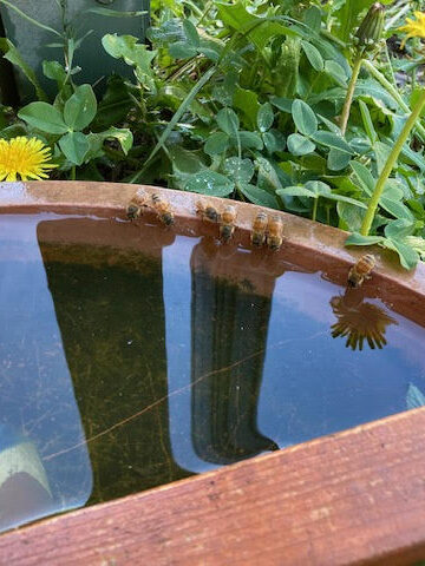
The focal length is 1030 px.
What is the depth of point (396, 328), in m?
0.404
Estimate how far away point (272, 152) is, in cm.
51.7
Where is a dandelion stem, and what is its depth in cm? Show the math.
Position in the image: (350, 94)
Endpoints: (342, 135), (359, 56)
Size in pixels = √((359 - 342)² + (135 - 56)²) = 81 px
Actual size ≈ 3.8 cm
Depth = focal length · actual size / size in pixels = 1030 · 3.8 / 81 = 48.3 cm
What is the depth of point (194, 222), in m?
0.432
